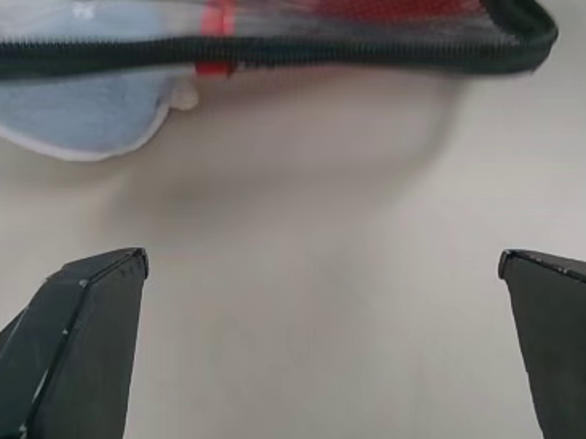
Prompt: How far does the surface at 561,307 lie from the point of view of this shot (inches)?
Response: 3.4 in.

Prompt: Which one is farther, camera-wise: the surface at 82,312 or the surface at 417,128?
Response: The surface at 417,128.

Prompt: What distance is there between the surface at 390,227 and the surface at 112,428 (inches)?
Response: 5.9 in.

